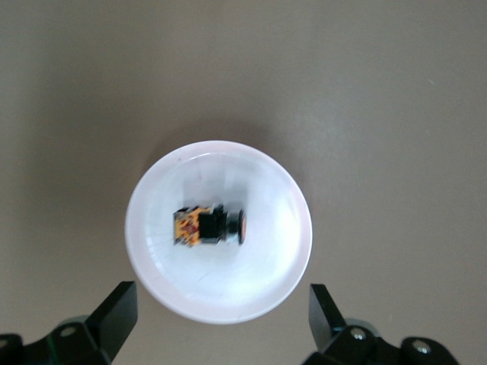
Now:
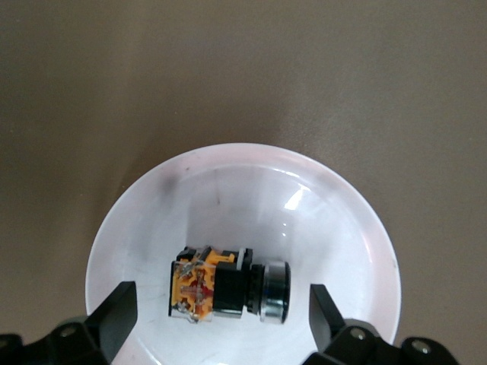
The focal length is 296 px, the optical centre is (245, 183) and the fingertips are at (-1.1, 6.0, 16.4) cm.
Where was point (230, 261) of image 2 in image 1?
[207, 211]
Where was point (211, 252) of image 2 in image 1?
[198, 208]
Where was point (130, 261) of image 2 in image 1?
[151, 219]
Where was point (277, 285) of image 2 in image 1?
[234, 222]
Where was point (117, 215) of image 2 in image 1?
[139, 192]
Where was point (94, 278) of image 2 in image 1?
[129, 231]
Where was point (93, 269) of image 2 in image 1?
[128, 226]
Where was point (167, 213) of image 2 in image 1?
[170, 187]
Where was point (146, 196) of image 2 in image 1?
[156, 178]
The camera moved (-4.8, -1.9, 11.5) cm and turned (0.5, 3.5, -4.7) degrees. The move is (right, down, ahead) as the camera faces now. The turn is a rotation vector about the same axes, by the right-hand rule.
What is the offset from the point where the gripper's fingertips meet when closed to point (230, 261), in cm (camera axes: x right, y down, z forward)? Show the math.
In image 1: (207, 211)
Lens distortion: small
Corrected for the turn = (207, 211) rotated by (-0.5, -3.5, 4.7) degrees = (186, 210)
Parallax in y = 210 - 261 = -51 px
Pixels from centre = 210 - 183 = 27 px
Depth = (focal length · move down - pixels from centre · move ahead) / parallax = (296 · (-1.9) - 27 · 11.5) / (-51) = (-562.4 - 310.5) / (-51) = -872.9 / (-51) = 17.1 cm
Right of the camera = (x - centre x) · depth / focal length = (230 - 245) · 17.1 / 296 = -0.9 cm
Down from the camera = (y - centre y) · depth / focal length = (261 - 183) · 17.1 / 296 = 4.5 cm
Offset = (right, down, depth) - fingertips = (-0.9, 4.5, 17.1) - (-1.1, 6.0, 16.4) = (0.2, -1.5, 0.7) cm
Would closing now pinch that exact spot? maybe
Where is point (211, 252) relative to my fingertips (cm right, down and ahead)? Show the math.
In image 1: (198, 208)
Lens distortion: small
Corrected for the turn = (198, 208) rotated by (-0.5, -3.5, 4.7) degrees = (177, 206)
Parallax in y = 206 - 252 = -46 px
Pixels from centre = 206 - 183 = 23 px
Depth = (focal length · move down - pixels from centre · move ahead) / parallax = (296 · (-1.9) - 23 · 11.5) / (-46) = (-562.4 - 264.5) / (-46) = -826.9 / (-46) = 18.0 cm
Right of the camera = (x - centre x) · depth / focal length = (211 - 245) · 18.0 / 296 = -2.1 cm
Down from the camera = (y - centre y) · depth / focal length = (252 - 183) · 18.0 / 296 = 4.2 cm
Offset = (right, down, depth) - fingertips = (-2.1, 4.2, 18.0) - (-1.1, 6.0, 16.4) = (-1.0, -1.8, 1.6) cm
Would closing now pinch that exact spot? no
